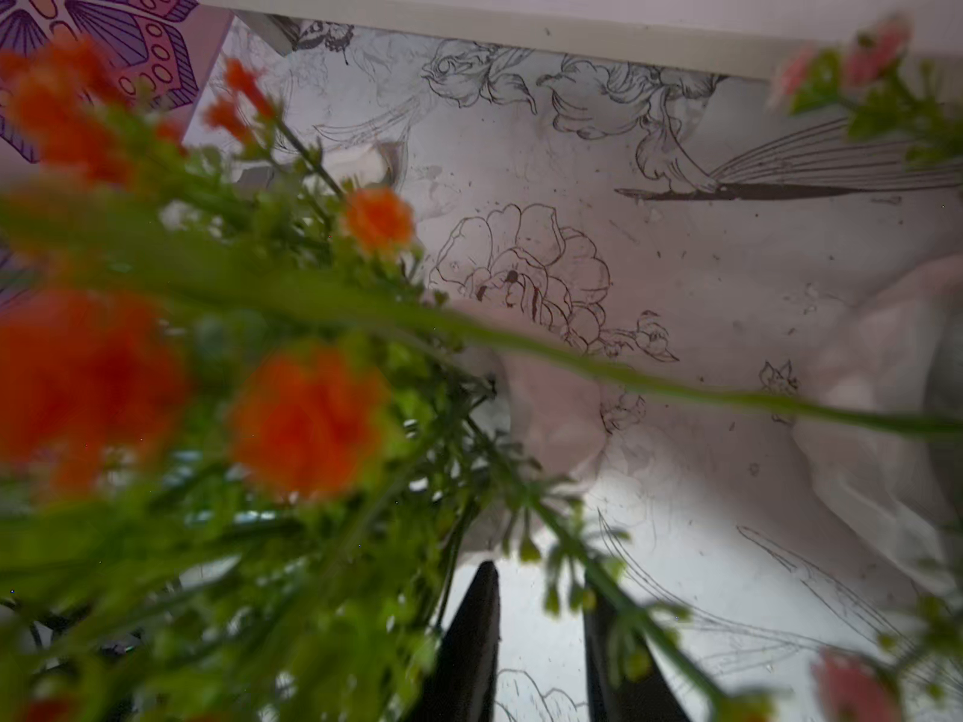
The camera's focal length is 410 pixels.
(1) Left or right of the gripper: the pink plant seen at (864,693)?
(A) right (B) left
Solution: A
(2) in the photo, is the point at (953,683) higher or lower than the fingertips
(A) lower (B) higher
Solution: A
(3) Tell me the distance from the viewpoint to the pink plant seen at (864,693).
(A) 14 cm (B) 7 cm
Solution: A
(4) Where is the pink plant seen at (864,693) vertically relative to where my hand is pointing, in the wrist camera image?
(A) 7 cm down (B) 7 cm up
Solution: A
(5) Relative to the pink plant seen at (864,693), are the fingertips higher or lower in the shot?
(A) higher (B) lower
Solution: A
